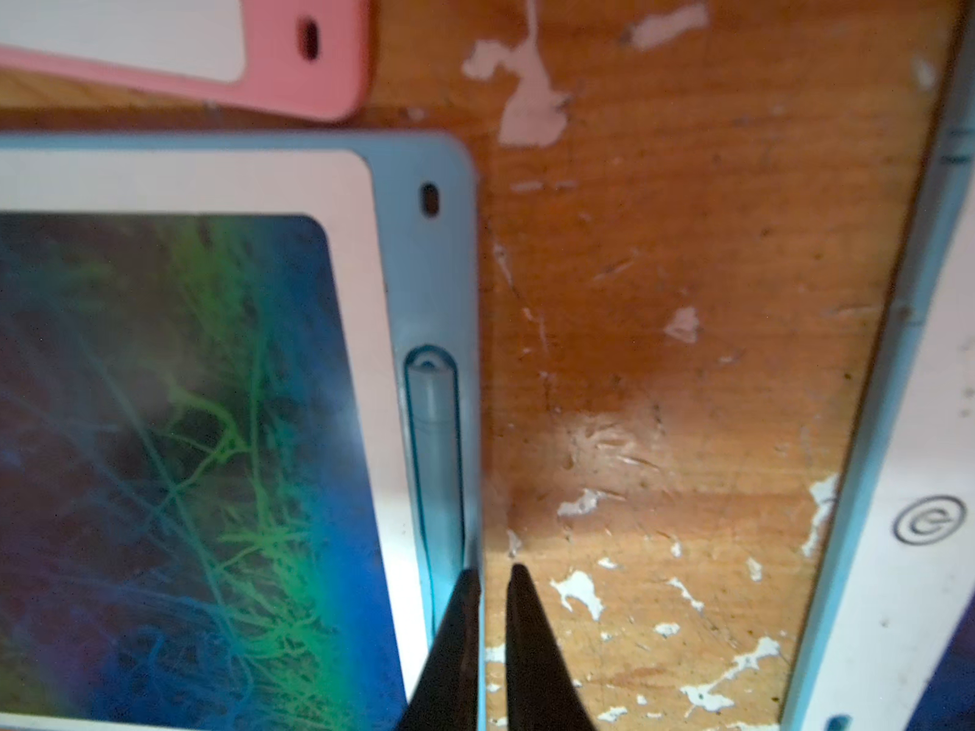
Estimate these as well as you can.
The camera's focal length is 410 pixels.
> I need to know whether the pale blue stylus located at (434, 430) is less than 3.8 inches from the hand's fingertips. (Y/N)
Y
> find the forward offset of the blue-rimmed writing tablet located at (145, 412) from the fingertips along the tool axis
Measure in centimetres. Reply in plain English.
Looking down the gripper's axis, the fingertips are behind the blue-rimmed writing tablet located at (145, 412) by 0.9 centimetres.
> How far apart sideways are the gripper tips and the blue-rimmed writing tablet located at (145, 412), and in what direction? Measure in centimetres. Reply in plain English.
Relative to the jaws, the side-to-side position of the blue-rimmed writing tablet located at (145, 412) is 7.4 centimetres left.
